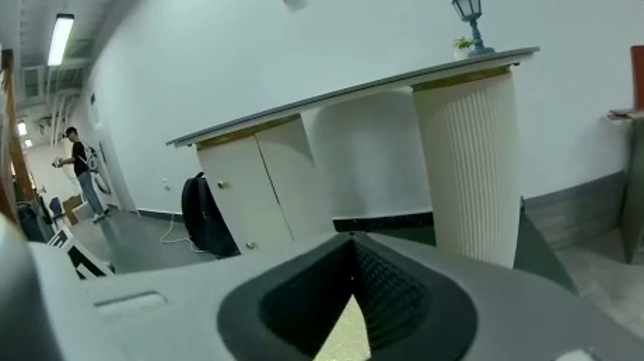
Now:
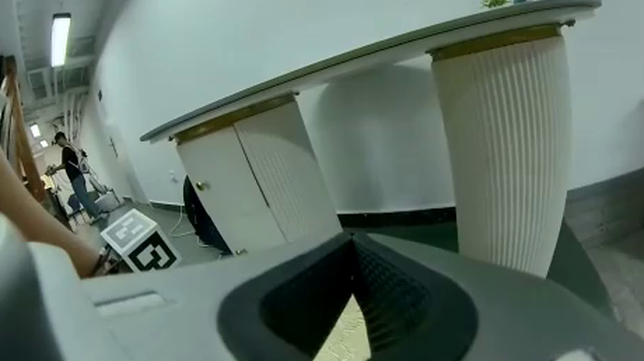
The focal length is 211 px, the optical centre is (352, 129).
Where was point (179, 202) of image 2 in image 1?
[173, 210]
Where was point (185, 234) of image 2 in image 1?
[177, 240]
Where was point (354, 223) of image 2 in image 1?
[346, 227]
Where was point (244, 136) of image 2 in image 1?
[263, 145]
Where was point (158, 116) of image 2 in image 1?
[161, 127]
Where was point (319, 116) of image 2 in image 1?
[318, 131]
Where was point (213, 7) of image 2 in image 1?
[222, 27]
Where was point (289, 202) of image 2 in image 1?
[296, 202]
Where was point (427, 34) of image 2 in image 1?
[410, 76]
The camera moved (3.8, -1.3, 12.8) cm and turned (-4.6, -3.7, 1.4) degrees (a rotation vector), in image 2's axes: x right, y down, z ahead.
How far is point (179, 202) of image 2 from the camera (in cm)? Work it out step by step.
Match in image 1: (173, 210)
Lens distortion: too large to triangulate
Depth by eye ~ 163.7 cm
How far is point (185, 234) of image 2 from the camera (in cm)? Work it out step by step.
Match in image 1: (177, 240)
Lens distortion: too large to triangulate
Depth by eye ~ 128.6 cm
